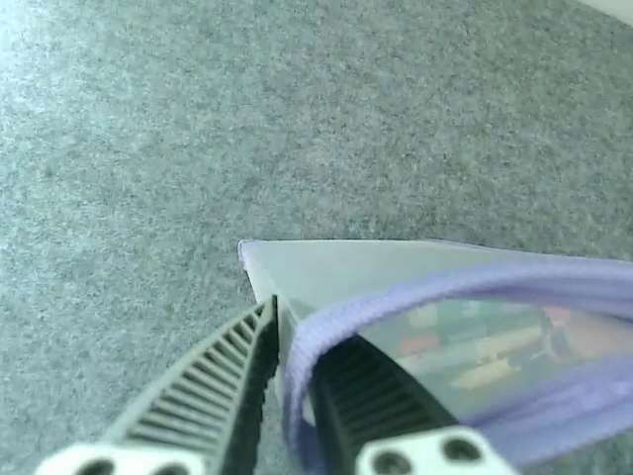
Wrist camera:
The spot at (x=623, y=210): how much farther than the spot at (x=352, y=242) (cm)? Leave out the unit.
7.6
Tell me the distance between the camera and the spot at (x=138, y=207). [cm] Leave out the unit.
28.8
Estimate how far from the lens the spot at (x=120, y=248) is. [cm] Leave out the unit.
27.9
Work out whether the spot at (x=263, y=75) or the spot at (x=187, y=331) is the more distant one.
spot at (x=263, y=75)
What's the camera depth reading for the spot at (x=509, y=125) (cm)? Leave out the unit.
35.3
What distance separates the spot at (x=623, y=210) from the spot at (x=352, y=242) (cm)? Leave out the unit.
23.3
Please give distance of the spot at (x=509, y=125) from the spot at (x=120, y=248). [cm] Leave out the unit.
30.0
